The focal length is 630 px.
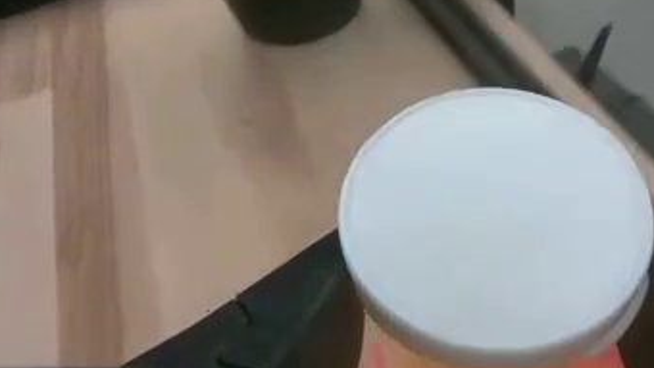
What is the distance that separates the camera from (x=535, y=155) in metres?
0.09

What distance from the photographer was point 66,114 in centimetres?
39.0

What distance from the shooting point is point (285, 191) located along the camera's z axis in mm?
313

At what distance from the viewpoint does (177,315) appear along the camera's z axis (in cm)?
28.2

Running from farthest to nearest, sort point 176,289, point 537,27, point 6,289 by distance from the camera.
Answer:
point 537,27 > point 6,289 > point 176,289

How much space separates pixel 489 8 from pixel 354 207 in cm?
30.0

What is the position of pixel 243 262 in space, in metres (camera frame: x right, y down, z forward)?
(-0.036, 0.035, 0.292)

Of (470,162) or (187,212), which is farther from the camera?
(187,212)

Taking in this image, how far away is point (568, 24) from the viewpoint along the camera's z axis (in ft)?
5.30

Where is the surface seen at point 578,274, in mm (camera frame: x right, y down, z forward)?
(33, 12, 79)

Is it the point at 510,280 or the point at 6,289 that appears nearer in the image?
the point at 510,280

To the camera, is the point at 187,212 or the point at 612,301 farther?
the point at 187,212

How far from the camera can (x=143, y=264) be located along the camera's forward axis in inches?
11.97

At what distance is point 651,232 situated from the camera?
8.0cm

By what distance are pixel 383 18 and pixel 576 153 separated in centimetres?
31.6

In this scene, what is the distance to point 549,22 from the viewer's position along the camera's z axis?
1.64 m

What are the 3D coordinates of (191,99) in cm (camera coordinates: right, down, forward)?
(-7.6, -4.9, 37.4)

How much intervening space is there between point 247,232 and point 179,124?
9.3 cm

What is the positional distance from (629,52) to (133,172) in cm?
148.3

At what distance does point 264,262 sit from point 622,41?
5.017 ft

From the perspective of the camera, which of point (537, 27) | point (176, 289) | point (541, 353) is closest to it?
point (541, 353)

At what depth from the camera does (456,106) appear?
97mm
